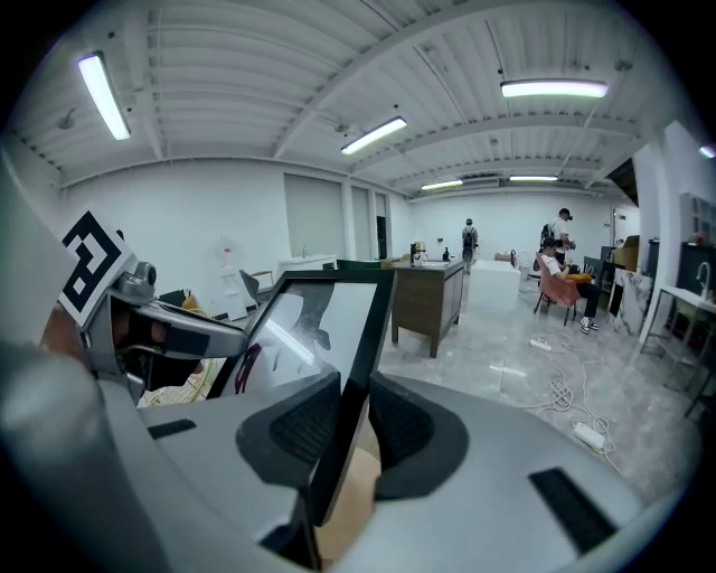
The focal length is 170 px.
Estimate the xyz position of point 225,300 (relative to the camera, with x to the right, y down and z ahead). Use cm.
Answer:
(-194.7, 11.9, 213.6)

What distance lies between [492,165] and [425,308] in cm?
404.7

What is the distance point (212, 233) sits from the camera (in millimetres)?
2034

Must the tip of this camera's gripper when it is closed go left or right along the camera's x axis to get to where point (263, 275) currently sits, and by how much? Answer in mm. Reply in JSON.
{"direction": "left", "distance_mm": 1444}

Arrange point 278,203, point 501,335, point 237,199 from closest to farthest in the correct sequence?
1. point 501,335
2. point 237,199
3. point 278,203

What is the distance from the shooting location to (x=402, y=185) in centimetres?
414.8

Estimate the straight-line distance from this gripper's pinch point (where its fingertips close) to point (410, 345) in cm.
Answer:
154.8

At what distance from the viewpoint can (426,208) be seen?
489.2 centimetres

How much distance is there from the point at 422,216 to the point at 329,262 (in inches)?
149.89

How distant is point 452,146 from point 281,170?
325.6 centimetres

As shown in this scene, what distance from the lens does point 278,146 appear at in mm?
2041

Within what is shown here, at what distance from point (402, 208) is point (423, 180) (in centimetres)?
130.0

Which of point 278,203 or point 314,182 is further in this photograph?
point 314,182

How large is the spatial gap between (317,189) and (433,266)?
3.174 m

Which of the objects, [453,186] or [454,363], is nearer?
[454,363]

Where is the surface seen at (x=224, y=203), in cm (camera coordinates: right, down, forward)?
(-207.7, -140.4, 206.4)

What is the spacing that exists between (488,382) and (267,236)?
3.410 m

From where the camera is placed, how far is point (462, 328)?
1.658 metres

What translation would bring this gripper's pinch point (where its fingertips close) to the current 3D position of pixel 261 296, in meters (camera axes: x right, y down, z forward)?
(-1.204, -0.007, 1.870)

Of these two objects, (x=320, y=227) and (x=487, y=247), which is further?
(x=487, y=247)

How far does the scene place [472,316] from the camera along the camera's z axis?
6.235 feet

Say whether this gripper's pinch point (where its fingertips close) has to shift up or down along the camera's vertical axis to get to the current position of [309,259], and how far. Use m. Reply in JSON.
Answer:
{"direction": "up", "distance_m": 0.623}

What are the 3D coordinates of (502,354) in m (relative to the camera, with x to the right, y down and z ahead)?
(1.265, 0.535, 1.142)

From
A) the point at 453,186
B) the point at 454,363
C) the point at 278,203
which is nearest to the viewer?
the point at 454,363

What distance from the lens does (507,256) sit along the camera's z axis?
334.3 centimetres

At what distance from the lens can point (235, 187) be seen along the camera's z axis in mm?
2120

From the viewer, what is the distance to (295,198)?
9.670 feet
